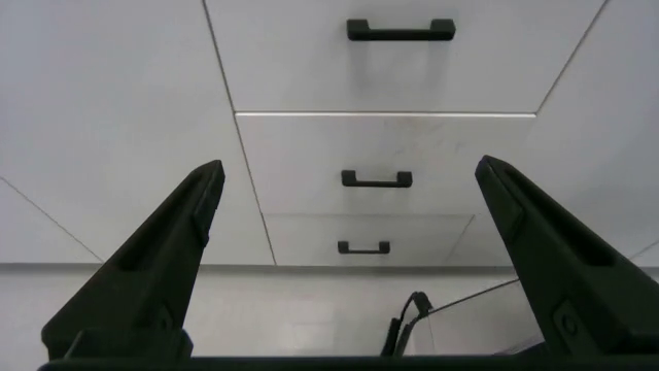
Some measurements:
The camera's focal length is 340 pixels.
In three-dimensional space, how far apart are pixel [173, 173] and pixel [413, 122]? Measure in m. About 0.345 m
Which is the more distant of pixel [312, 182] and pixel [111, 295]? Pixel [312, 182]
More than 0.5 m between the camera and pixel [467, 107]? No
Depth of pixel [173, 173] from the viewer? Measure in m. About 0.491 m
